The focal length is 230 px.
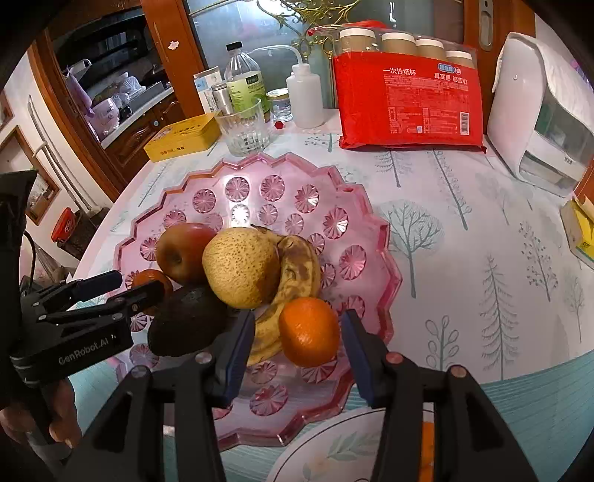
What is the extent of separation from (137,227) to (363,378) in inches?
10.56

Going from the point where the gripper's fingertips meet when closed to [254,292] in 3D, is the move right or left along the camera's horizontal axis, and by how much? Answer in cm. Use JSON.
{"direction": "left", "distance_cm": 3.4}

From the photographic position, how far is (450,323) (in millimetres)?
177

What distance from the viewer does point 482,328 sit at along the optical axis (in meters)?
0.165

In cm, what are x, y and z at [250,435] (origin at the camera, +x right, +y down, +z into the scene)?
(-2.8, 10.6, 10.0)

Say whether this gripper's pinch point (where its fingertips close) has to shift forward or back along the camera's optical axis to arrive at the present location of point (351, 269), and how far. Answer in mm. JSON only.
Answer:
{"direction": "forward", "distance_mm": 48}

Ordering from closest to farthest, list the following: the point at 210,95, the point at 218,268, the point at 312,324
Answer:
the point at 312,324 → the point at 218,268 → the point at 210,95

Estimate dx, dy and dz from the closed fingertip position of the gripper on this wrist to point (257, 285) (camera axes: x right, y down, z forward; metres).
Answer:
(-0.032, -0.014, 0.037)

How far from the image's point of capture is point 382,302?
13.4 centimetres

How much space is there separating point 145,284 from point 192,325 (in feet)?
0.163

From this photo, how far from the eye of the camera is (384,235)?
0.157m

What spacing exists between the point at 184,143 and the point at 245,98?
0.158m

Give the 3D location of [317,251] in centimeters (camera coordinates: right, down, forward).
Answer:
(1.8, -0.4, 21.2)

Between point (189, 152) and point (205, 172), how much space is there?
241 millimetres

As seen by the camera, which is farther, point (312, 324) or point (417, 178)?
point (417, 178)

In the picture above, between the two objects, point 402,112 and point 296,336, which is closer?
point 296,336

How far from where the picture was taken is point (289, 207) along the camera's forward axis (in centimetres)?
23.7

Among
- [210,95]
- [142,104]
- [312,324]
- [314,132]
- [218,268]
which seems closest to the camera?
[312,324]

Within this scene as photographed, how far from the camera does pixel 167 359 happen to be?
16.3 cm

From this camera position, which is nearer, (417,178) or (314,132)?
(417,178)

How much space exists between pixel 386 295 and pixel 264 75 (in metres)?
0.504

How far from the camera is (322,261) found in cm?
20.5

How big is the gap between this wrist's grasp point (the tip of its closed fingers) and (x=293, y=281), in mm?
51

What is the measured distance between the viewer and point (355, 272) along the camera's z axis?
17.3cm

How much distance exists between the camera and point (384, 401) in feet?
0.201

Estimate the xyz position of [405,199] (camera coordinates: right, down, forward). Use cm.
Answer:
(13.9, -7.1, 26.3)

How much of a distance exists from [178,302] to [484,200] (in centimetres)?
40.1
